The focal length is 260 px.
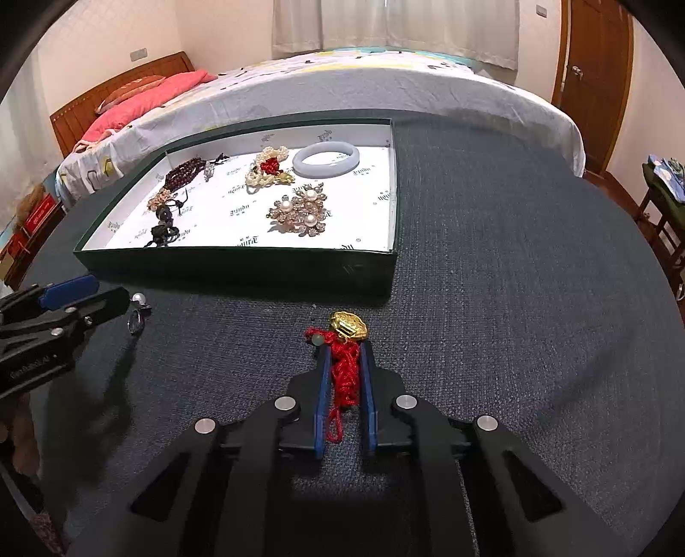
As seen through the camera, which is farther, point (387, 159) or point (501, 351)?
point (387, 159)

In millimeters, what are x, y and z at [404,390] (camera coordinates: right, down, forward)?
(21, 37, 87)

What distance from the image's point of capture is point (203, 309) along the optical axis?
151 millimetres

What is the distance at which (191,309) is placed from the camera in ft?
0.495

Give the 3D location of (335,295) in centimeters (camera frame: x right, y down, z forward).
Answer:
(-0.6, 0.5, 15.0)

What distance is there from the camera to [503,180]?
0.751 ft

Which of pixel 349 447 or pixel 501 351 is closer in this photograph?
pixel 349 447

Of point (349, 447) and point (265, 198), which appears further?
point (265, 198)

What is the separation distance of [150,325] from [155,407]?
0.060 meters

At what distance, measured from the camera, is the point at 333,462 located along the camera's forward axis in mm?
97

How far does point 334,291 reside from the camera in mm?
149

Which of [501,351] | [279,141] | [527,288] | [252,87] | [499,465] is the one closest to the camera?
[499,465]

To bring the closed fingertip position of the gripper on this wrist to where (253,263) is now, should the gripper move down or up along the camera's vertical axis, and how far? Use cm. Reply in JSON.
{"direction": "up", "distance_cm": 4.9}

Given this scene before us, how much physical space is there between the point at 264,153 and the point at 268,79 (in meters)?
0.337

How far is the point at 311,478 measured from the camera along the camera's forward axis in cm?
9.2

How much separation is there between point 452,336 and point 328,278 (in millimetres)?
73

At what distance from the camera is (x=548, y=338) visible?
4.75 inches

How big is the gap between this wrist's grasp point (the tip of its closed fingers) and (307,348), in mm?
22

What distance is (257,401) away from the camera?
115mm

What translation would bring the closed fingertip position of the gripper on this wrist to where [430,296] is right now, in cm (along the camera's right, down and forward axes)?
(4.8, -3.1, 1.7)

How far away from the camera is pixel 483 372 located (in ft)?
0.379

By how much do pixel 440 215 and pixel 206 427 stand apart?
19.8cm

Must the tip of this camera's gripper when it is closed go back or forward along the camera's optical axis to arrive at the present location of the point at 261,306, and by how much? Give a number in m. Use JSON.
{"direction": "forward", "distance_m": 0.020}

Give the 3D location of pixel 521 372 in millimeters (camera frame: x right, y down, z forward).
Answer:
(93, 46, 112)

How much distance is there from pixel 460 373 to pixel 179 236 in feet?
0.779

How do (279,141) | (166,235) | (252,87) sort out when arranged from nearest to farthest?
(166,235)
(279,141)
(252,87)

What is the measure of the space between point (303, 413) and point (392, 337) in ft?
0.229
